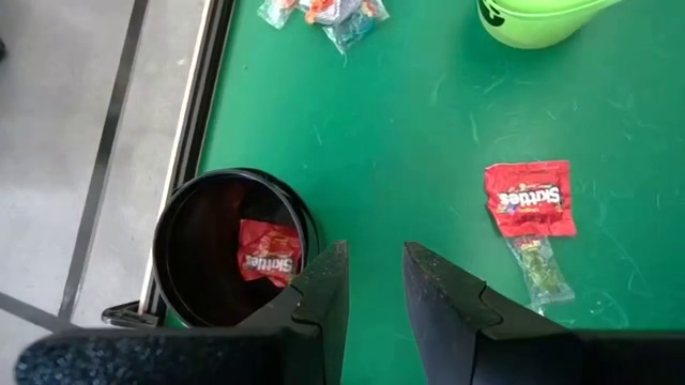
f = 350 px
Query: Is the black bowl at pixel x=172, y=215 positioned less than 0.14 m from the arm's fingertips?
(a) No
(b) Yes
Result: a
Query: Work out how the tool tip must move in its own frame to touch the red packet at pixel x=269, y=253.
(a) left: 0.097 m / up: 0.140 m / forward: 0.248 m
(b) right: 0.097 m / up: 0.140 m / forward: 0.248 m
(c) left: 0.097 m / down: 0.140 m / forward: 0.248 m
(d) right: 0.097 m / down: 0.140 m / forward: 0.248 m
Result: c
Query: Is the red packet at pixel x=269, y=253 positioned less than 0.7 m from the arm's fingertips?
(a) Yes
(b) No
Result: a
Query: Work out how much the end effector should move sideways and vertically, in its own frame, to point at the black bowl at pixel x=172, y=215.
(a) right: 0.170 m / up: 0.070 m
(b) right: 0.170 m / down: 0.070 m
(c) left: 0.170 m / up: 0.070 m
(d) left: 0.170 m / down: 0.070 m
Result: d
